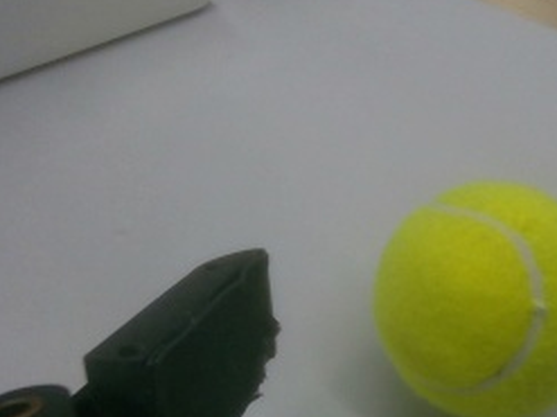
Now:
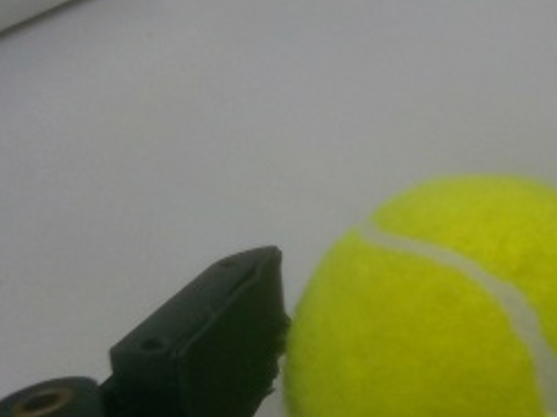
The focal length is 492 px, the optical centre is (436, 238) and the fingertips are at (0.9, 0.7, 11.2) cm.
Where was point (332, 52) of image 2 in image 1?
[377, 85]
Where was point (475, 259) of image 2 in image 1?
[501, 221]
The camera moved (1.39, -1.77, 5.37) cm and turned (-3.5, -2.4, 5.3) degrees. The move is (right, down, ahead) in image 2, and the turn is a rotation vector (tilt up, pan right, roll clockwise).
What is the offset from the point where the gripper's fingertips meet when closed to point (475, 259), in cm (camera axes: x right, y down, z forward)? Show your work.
Same point in image 1: (501, 221)
Lens distortion: small
With the camera's turn undone = (501, 221) rotated by (3.5, 2.4, -5.3) degrees = (519, 184)
Disparity in y = 184 - 259 = -75 px
Pixels from centre = 184 - 238 = -54 px
Depth = (focal length * move down - pixels from centre * move ahead) / disparity = (492 * (-1.77) - (-54) * 5.37) / (-75) = (-870.84 - (-289.98)) / (-75) = -580.86 / (-75) = 7.7 cm
Right of the camera = (x - centre x) * depth / focal length = (475 - 436) * 7.7 / 492 = 0.6 cm
Down from the camera = (y - centre y) * depth / focal length = (259 - 238) * 7.7 / 492 = 0.3 cm
Offset = (right, down, depth) - fingertips = (0.6, 0.3, 7.7) - (0.9, 0.7, 11.2) = (-0.3, -0.4, -3.5) cm
Between the fingers? maybe
